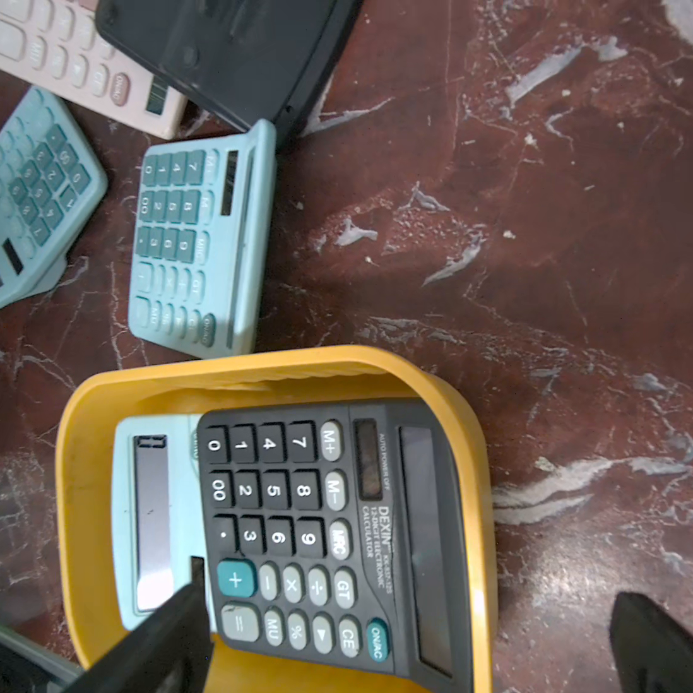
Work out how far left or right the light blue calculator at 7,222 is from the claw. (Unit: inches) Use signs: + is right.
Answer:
-12.6
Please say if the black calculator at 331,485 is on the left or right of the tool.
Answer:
left
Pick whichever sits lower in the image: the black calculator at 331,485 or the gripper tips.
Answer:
the gripper tips
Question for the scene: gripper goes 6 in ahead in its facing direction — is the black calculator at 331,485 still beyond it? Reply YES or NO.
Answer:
NO
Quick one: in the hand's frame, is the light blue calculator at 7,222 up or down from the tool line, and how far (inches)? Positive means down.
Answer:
-1.4
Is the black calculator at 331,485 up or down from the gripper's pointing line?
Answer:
down
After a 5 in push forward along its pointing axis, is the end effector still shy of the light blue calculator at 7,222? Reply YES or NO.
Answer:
YES
